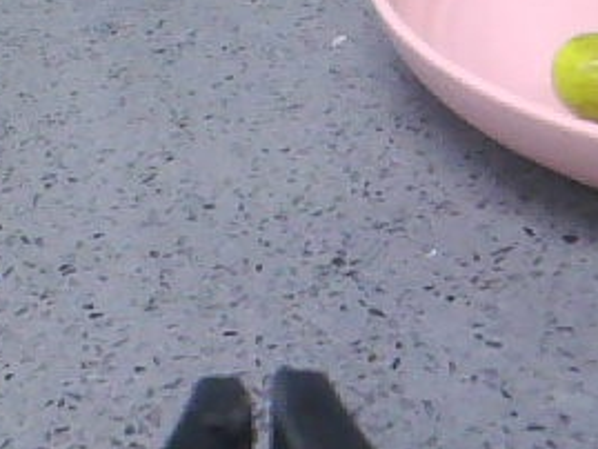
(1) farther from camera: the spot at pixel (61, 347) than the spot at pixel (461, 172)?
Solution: No
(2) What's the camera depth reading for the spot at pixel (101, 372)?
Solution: 19.4 centimetres
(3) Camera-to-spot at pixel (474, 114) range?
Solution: 22.4 centimetres
